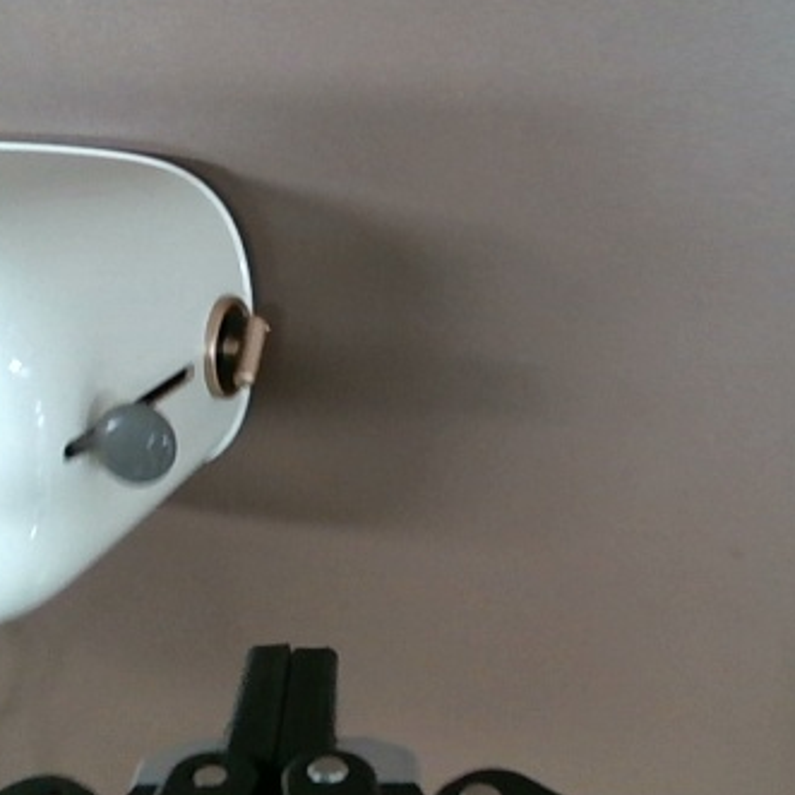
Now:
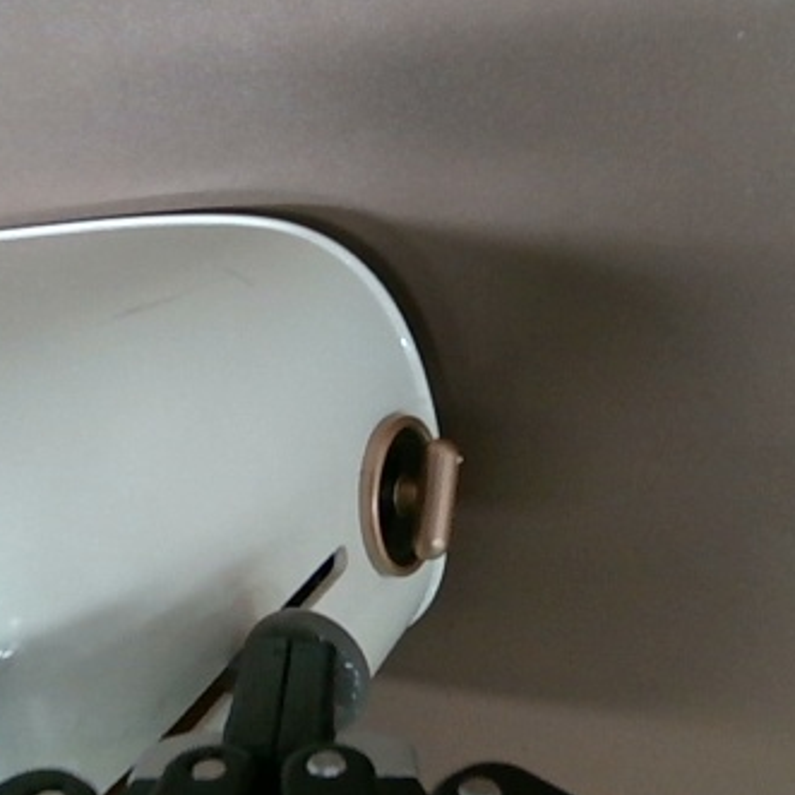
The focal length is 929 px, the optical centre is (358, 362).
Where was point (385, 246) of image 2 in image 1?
[231, 191]
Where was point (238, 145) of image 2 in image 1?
[138, 108]
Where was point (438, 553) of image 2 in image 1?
[248, 385]
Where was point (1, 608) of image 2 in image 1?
[28, 332]
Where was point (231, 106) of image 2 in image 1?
[137, 81]
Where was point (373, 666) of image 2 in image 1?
[195, 461]
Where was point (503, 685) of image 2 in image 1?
[273, 509]
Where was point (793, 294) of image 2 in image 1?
[476, 252]
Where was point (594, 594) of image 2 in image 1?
[341, 441]
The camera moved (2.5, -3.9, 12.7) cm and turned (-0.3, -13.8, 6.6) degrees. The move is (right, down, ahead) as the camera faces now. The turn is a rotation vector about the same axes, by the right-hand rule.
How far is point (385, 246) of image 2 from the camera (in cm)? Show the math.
Match in image 1: (231, 191)
Lens distortion: small
With the camera's turn undone = (231, 191) rotated by (0.3, 13.8, -6.6) degrees = (436, 190)
Parallax in y = 190 - 246 = -56 px
Pixels from centre = 190 - 362 = -172 px
Depth = (focal length * move down - pixels from centre * move ahead) / parallax = (929 * (-3.9) - (-172) * 12.7) / (-56) = (-3623.1 - (-2184.4)) / (-56) = -1438.7 / (-56) = 25.7 cm
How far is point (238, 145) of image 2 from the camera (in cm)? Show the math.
Match in image 1: (138, 108)
Lens distortion: small
With the camera's turn undone = (138, 108) rotated by (0.3, 13.8, -6.6) degrees = (338, 124)
Parallax in x = 338 - 238 = 100 px
Pixels from centre = 338 - 358 = -20 px
Depth = (focal length * move right - pixels from centre * move ahead) / parallax = (929 * 2.5 - (-20) * 12.7) / 100 = (2322.5 - (-254)) / 100 = 2576.5 / 100 = 25.8 cm
